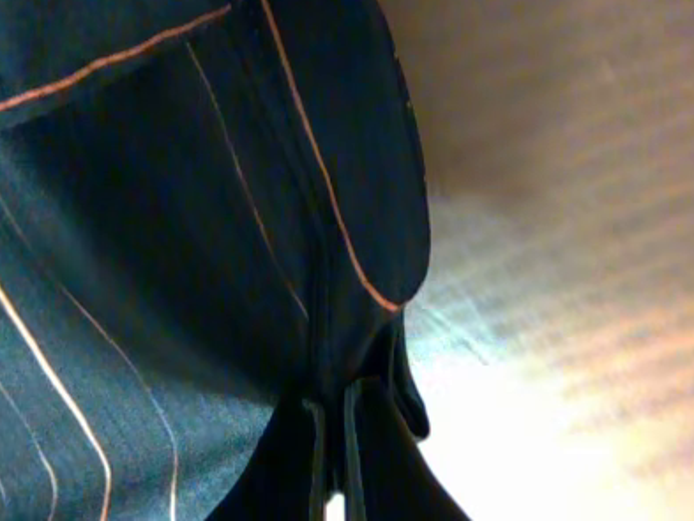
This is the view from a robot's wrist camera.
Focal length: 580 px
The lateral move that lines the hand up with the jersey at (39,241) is 4.5 cm to the left.
